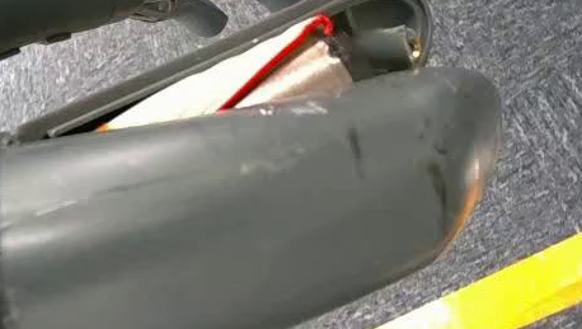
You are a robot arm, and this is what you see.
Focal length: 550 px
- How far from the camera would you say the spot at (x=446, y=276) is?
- I'd say 23.2 in.
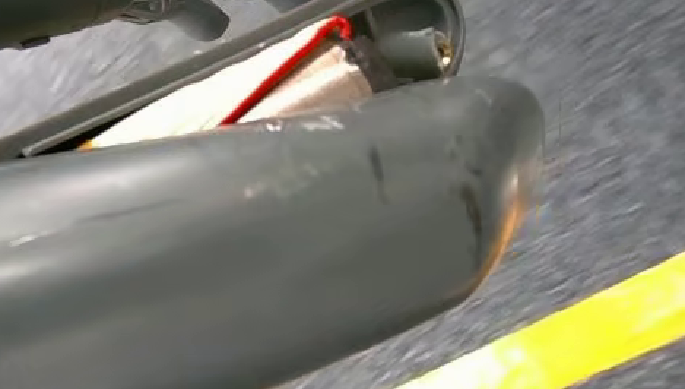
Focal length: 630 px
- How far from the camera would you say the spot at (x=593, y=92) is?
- I'd say 23.6 in.
